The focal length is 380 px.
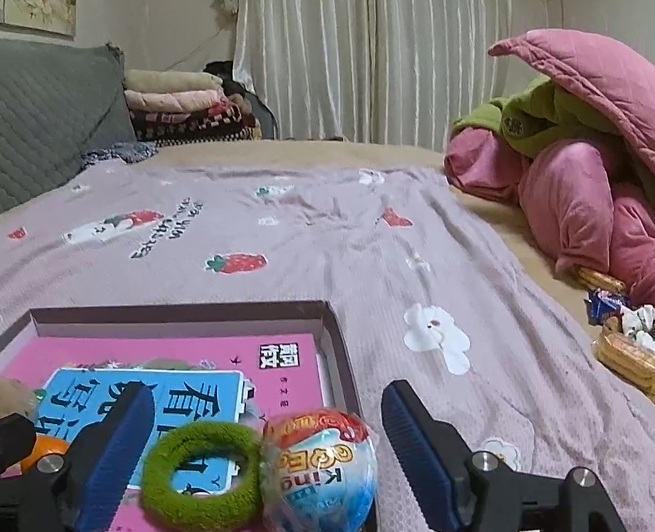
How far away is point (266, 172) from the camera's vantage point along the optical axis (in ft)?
2.85

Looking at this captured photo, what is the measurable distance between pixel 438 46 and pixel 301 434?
296.2 cm

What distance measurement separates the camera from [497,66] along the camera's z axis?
246.6cm

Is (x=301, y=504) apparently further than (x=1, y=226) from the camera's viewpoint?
No

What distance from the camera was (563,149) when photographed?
0.51m

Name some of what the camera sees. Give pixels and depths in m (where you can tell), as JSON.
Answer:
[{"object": "scrunchie", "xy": [641, 343]}, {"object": "mandarin", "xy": [44, 448]}, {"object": "ring", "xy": [201, 477]}, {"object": "egg", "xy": [320, 480], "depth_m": 0.132}]

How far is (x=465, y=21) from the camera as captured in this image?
7.575 feet

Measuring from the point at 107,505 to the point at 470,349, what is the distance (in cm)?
30.8

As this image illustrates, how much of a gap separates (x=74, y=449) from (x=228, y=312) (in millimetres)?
253

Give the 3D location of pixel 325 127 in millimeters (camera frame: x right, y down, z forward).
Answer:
(4, -1024, 2657)

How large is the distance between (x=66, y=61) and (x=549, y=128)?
161.9 centimetres

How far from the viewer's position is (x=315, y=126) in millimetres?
2655

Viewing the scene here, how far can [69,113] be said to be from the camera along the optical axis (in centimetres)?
108.3

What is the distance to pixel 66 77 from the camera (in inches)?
41.68

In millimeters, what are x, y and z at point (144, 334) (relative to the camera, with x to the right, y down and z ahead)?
(-165, 62, 308)

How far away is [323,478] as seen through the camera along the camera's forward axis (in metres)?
0.13

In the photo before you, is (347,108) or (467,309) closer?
(467,309)
